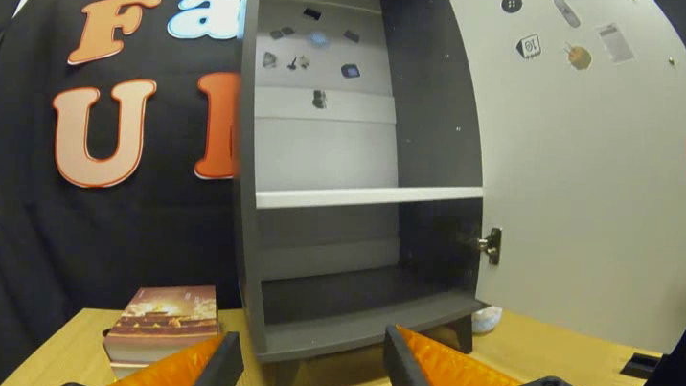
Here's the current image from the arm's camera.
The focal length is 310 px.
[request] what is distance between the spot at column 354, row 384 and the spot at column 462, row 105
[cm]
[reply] 55.0 centimetres
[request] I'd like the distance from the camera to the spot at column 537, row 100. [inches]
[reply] 12.9 inches
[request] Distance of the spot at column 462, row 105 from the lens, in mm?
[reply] 482 millimetres
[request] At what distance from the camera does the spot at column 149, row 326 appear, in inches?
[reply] 13.8 inches
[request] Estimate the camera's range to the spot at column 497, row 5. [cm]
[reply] 34.5 centimetres
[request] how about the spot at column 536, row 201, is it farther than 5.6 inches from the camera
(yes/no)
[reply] yes
